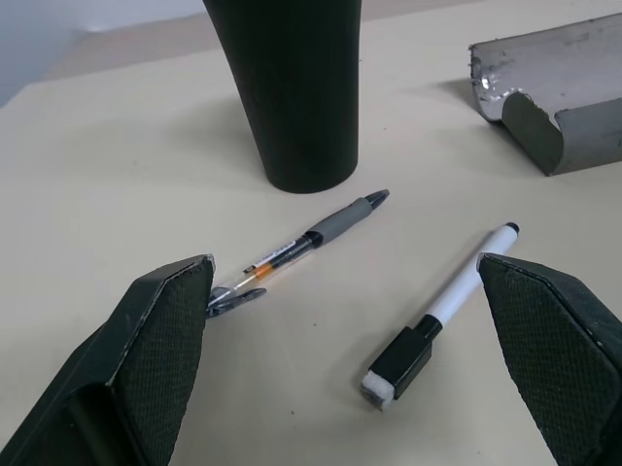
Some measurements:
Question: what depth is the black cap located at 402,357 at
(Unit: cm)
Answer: 13.8

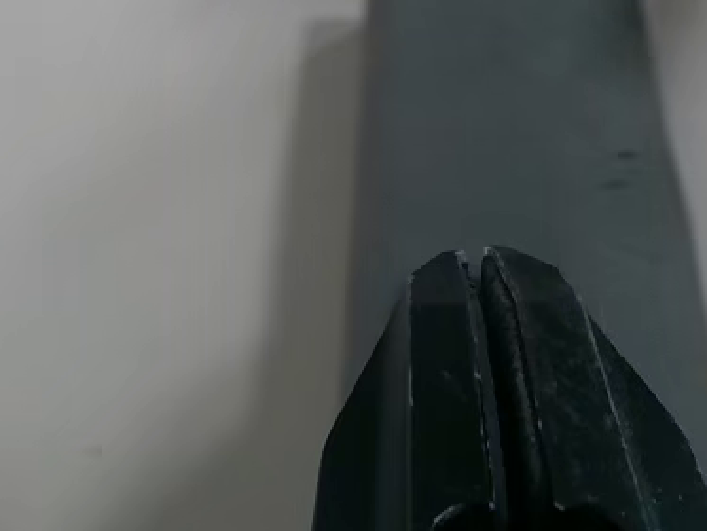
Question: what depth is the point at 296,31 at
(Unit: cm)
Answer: 17.0

